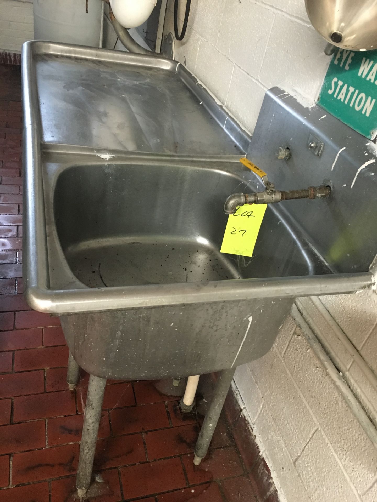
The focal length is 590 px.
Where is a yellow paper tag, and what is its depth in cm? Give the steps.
Location: (243, 230)
Edge pixels: (231, 254), (257, 204)
Span in pixels = sqrt((257 - 231)**2 + (254 - 204)**2) = 56 px
Actual span ~ 12.4 cm
Distance = focal length * actual span / span in pixels = 590 * 12.4 / 56 = 130.6 cm
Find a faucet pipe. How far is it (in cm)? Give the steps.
Location: (274, 197)
Edge pixels: (225, 204), (330, 189)
Span in pixels = sqrt((330 - 225)**2 + (204 - 189)**2) = 106 px
Actual span ~ 21.6 cm
Distance = focal length * actual span / span in pixels = 590 * 21.6 / 106 = 120.2 cm
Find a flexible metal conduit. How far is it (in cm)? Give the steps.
Location: (127, 37)
Edge pixels: (108, 15), (149, 55)
Span in pixels = sqrt((149 - 108)**2 + (55 - 15)**2) = 57 px
Actual span ~ 21.2 cm
Distance = focal length * actual span / span in pixels = 590 * 21.2 / 57 = 219.4 cm
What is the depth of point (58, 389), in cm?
178.8
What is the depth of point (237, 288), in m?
1.042
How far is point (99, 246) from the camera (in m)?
1.522
